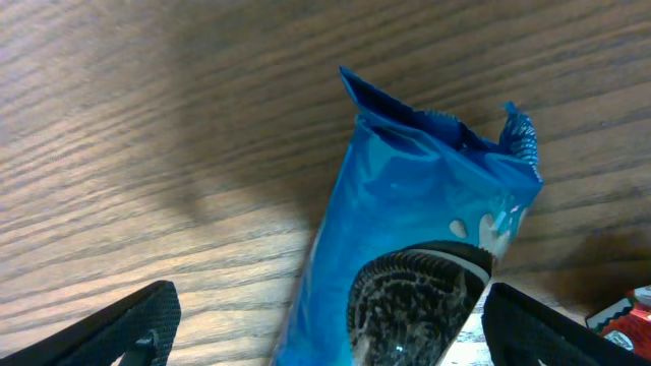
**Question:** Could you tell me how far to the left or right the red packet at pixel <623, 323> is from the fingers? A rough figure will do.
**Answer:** 8 cm to the right

